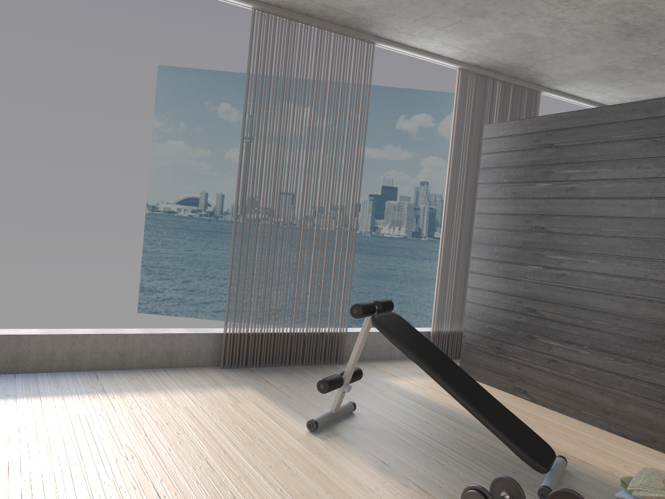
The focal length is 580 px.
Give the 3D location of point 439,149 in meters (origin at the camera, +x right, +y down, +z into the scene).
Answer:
(6.33, -5.87, 33.92)

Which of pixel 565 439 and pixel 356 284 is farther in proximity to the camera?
pixel 356 284

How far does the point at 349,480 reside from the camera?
2.64 metres

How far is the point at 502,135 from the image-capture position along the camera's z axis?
4.70 metres

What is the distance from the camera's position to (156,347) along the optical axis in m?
4.21

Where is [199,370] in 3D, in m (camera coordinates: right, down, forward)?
(-0.99, 0.90, 4.28)

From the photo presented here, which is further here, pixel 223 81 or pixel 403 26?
pixel 223 81

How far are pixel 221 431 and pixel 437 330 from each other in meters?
2.84

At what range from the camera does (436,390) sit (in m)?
4.35

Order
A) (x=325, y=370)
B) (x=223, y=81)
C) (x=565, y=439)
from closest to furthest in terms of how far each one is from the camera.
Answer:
(x=565, y=439) < (x=325, y=370) < (x=223, y=81)

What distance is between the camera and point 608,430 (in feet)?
12.2

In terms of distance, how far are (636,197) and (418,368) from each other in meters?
2.27

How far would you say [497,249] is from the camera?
4.67 metres

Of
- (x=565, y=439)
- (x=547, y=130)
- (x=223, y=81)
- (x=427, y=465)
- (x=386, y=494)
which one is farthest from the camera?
(x=223, y=81)

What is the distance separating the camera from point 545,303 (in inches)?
166

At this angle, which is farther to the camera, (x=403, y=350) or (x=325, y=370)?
(x=325, y=370)

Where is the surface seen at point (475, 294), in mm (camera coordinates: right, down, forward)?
(1202, 375, 4855)

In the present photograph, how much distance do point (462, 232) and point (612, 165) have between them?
1.80 metres

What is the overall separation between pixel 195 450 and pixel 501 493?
1.44 m

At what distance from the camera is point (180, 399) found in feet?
11.7

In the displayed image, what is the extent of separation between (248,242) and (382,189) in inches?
1182

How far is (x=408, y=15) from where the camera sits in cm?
427

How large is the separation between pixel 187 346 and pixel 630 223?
3190 mm
